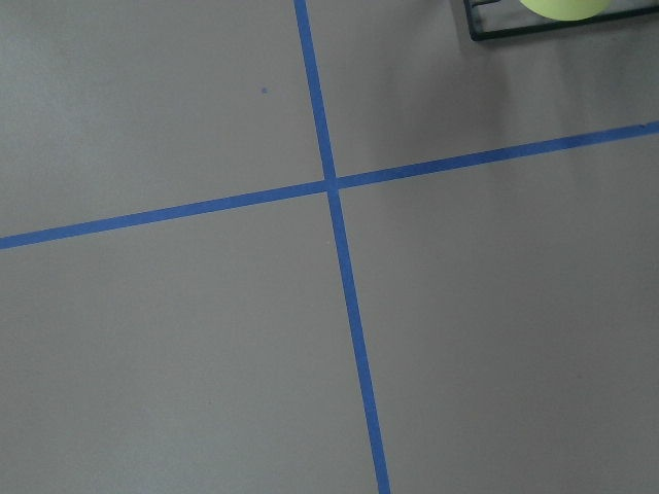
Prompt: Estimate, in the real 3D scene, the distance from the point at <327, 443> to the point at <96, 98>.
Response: 36 centimeters

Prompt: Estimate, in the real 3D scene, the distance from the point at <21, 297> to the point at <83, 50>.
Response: 23 centimeters

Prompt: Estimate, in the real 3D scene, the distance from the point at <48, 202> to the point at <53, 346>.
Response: 13 centimeters

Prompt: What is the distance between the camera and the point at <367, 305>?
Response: 41 centimeters

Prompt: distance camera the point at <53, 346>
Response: 42 centimeters

